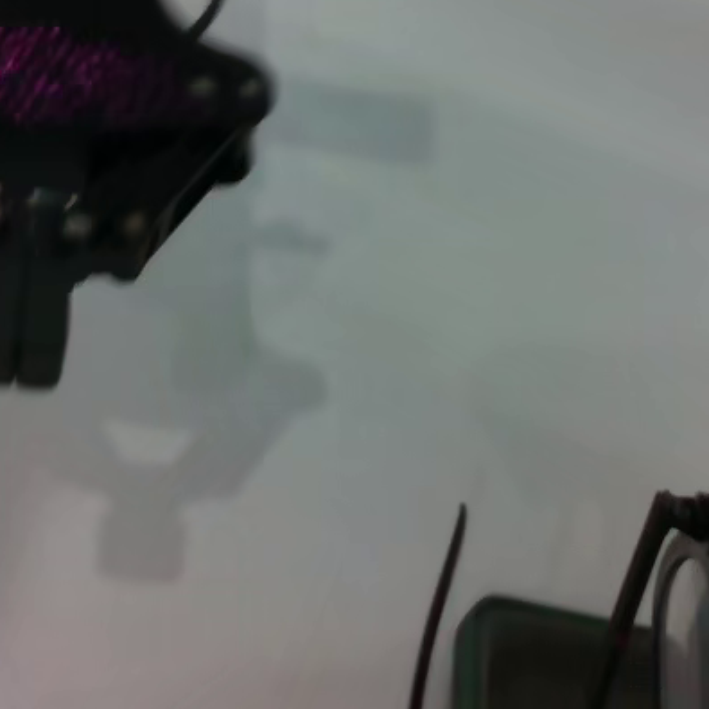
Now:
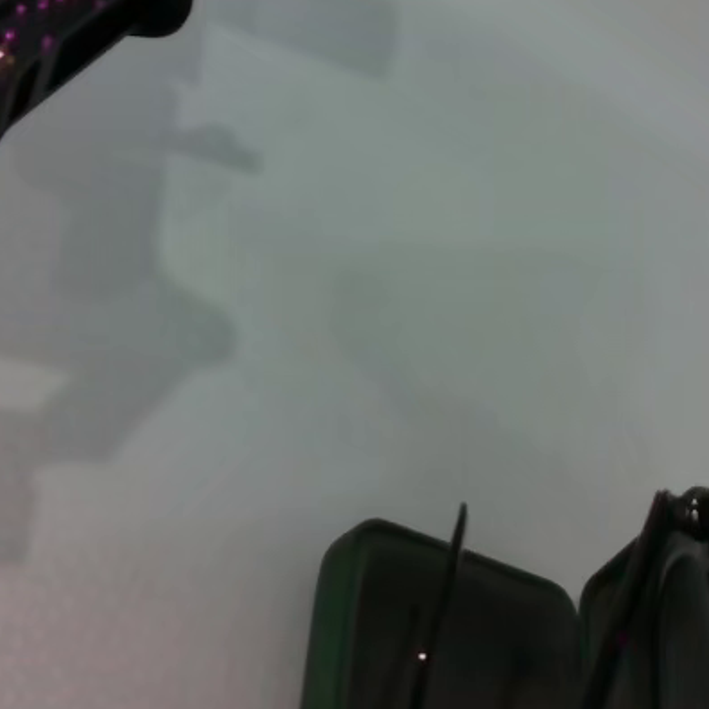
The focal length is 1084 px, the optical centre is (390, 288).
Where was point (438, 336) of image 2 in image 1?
[535, 425]
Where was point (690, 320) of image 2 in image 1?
out of view
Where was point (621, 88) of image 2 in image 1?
[675, 173]
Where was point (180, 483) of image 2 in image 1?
[324, 584]
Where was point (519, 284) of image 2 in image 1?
[604, 367]
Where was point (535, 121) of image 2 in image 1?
[598, 216]
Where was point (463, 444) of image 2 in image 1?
[572, 520]
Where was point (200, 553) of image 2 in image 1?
[350, 644]
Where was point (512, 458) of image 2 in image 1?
[620, 528]
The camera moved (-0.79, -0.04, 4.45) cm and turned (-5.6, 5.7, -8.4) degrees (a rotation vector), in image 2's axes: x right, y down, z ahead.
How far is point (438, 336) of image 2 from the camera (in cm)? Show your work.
In image 1: (535, 425)
Lens distortion: small
Corrected for the turn = (535, 425) rotated by (5.6, -5.7, 8.4) degrees = (412, 330)
Shift in x = 412 - 438 = -26 px
Pixels from centre = 412 - 390 = 22 px
Depth = (focal length · move right - pixels from centre · move ahead) / shift = (1084 · (-0.79) - 22 · 4.45) / (-26) = (-856.36 - 97.9) / (-26) = -954.26 / (-26) = 36.7 cm
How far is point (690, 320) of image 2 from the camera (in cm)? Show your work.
In image 1: out of view, so can't triangulate
Depth by eye ≈ 43.1 cm
